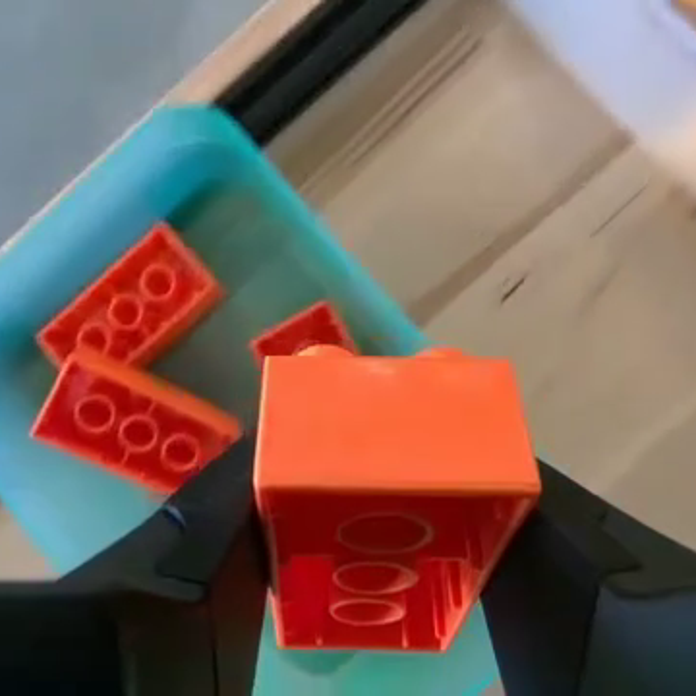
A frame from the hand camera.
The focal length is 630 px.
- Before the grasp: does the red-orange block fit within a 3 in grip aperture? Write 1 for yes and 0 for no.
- 1
